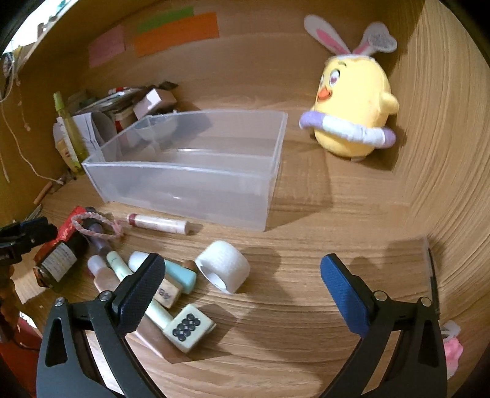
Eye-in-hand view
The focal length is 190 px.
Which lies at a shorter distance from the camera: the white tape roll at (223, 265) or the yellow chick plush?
white tape roll
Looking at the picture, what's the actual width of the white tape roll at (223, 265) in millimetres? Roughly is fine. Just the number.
37
